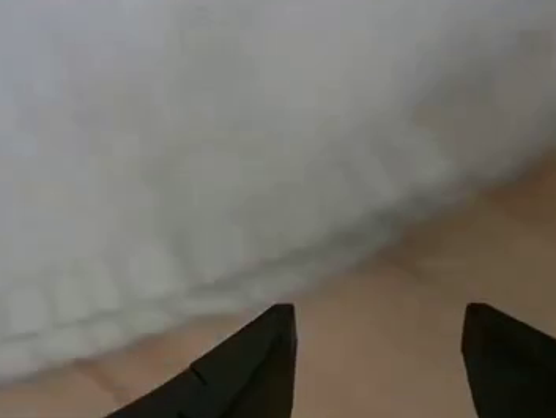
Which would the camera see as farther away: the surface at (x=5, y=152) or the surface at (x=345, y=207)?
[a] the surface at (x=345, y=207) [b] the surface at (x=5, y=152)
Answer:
b
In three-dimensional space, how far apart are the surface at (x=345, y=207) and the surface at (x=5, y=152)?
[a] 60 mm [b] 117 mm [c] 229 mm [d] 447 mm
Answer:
b
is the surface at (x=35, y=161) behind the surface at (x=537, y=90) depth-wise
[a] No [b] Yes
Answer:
b
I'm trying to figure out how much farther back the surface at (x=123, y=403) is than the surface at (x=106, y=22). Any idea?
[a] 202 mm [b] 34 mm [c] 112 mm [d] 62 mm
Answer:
b
